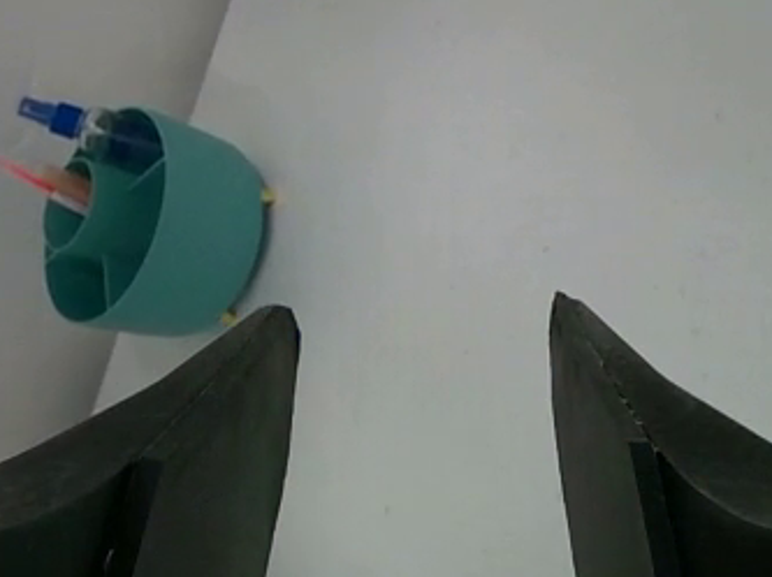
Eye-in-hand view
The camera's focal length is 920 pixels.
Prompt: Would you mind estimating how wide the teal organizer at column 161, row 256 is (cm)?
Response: 11.1 centimeters.

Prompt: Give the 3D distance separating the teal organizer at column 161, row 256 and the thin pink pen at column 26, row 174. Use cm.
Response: 11.4 centimeters.

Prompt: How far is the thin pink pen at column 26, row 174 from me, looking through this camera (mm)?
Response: 587 millimeters.

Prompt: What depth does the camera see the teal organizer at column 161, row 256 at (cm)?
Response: 55.5 centimeters.

